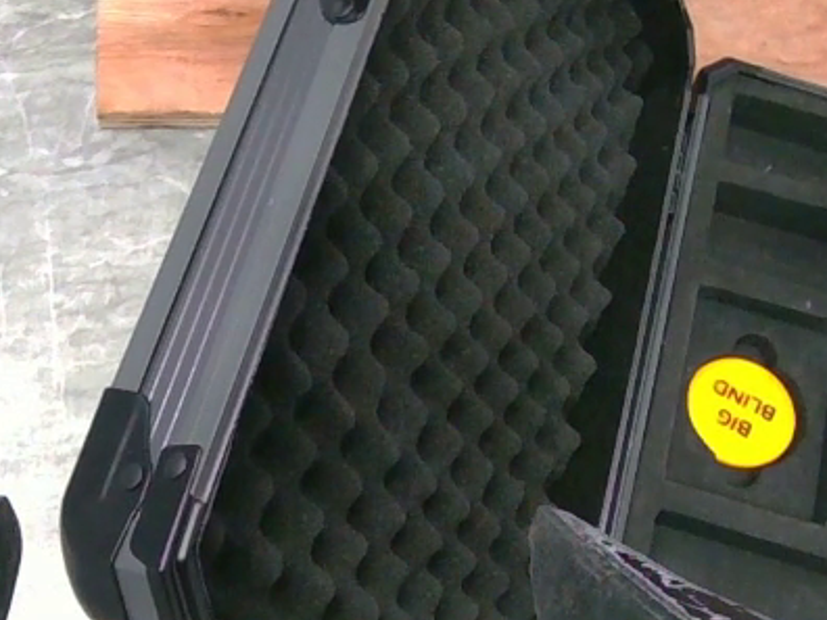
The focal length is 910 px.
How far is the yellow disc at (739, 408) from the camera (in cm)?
37.0
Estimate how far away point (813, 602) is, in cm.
36.2
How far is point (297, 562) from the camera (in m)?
0.239
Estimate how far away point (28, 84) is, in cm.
44.8
